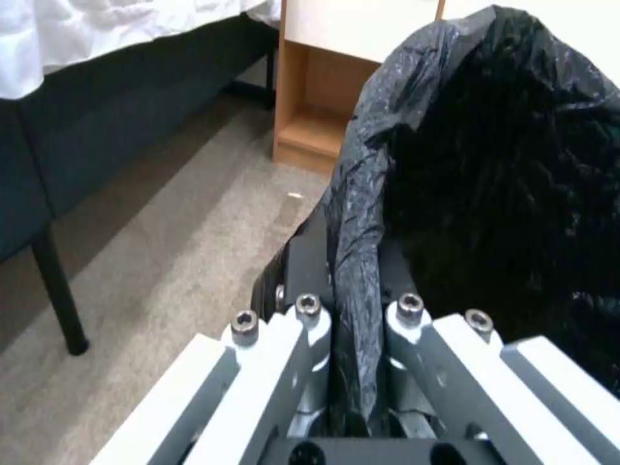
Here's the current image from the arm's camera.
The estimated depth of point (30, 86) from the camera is 28.0cm.
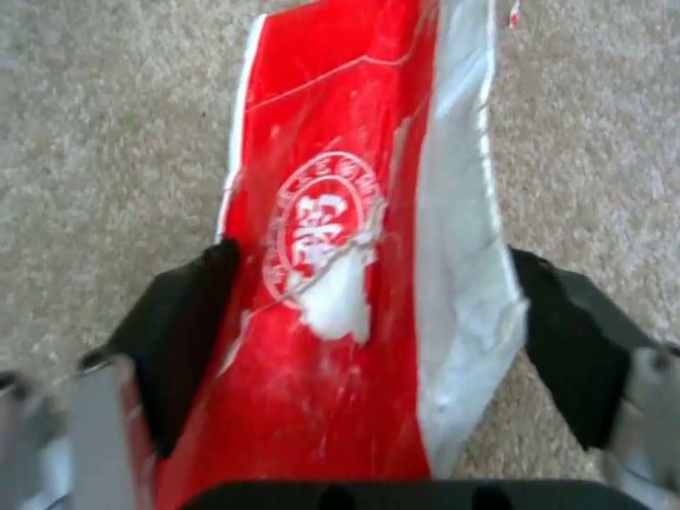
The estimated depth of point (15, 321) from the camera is 11.2cm.
